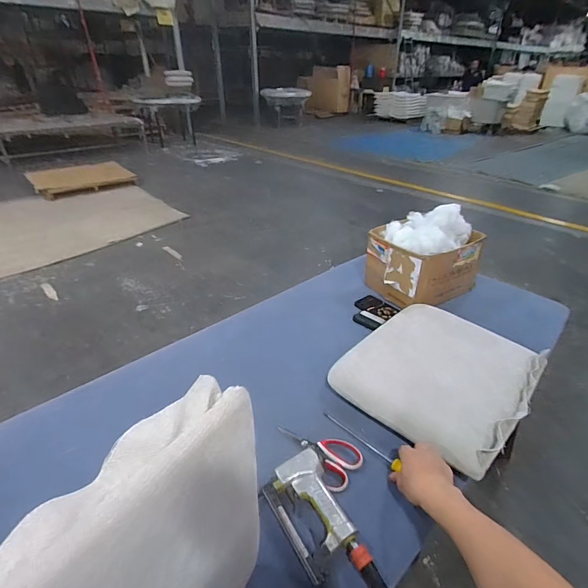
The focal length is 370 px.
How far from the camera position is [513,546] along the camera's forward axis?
434 mm

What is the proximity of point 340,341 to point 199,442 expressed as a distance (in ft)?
2.39

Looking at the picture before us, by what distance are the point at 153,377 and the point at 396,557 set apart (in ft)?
2.22

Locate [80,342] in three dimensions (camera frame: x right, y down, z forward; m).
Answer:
(-1.214, 0.296, 2.186)

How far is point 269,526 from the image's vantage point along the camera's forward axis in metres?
0.60

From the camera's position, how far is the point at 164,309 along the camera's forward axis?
257.1 cm

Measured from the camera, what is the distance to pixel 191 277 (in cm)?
286.0

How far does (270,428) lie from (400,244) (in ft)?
2.15

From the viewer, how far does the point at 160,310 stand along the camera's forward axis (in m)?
2.56

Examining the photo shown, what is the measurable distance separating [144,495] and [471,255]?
1091mm

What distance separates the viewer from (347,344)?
98.1 cm

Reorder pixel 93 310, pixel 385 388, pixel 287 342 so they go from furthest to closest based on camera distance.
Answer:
pixel 93 310, pixel 287 342, pixel 385 388

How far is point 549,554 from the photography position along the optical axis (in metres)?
1.18

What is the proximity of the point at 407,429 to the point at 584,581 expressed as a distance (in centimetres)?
103.8

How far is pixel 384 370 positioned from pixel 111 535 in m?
0.66

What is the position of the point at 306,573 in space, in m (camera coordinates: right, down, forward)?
(0.020, 0.421, 0.529)

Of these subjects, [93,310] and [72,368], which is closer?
[72,368]

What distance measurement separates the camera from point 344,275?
1.40m

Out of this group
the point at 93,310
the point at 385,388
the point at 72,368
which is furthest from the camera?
the point at 93,310

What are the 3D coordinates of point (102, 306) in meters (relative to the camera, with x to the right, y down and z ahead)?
(-1.258, 0.103, 2.538)

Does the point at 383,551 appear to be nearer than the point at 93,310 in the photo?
Yes

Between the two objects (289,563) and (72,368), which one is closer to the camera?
(289,563)

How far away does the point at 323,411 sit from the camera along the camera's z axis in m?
0.81
